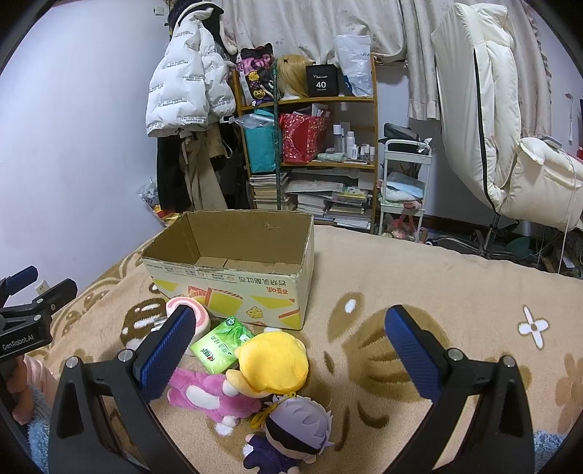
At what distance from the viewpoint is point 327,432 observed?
156 mm

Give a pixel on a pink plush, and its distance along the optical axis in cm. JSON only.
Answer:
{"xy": [204, 392], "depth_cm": 19.0}

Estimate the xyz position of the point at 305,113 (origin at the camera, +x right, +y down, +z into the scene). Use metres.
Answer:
(0.070, -0.613, 0.945)

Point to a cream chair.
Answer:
(510, 145)

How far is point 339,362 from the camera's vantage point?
0.254 metres

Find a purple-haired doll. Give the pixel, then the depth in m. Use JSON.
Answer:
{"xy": [291, 434], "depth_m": 0.155}

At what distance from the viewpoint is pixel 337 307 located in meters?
0.332

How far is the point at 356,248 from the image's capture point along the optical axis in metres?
0.457

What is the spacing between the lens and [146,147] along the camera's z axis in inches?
42.44

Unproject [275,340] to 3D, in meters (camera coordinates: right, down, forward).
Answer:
(-0.016, 0.109, 0.233)

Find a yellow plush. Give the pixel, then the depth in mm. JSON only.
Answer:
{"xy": [273, 360], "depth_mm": 210}

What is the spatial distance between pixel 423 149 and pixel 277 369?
86.3 cm

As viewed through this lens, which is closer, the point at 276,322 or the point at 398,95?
the point at 276,322

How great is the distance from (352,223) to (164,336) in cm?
114.1

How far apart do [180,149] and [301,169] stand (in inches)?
26.08

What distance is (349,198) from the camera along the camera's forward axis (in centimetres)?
109.6

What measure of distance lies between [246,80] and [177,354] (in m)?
1.161

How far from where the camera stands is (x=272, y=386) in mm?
189

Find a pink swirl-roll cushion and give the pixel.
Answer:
(198, 311)

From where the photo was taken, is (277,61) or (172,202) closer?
(277,61)

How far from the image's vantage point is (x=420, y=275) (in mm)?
363

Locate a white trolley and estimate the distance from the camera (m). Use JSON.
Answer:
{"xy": [405, 190], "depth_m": 0.847}
